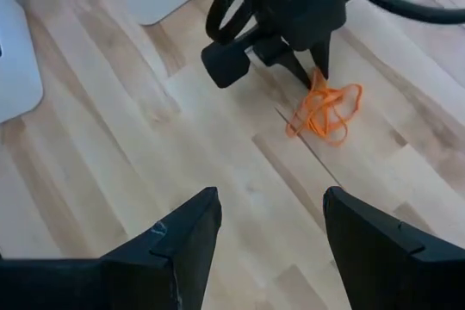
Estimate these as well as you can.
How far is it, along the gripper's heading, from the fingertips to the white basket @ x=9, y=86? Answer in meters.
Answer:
0.24 m.
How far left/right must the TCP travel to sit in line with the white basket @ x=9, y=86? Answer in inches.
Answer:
Left by 12 in.
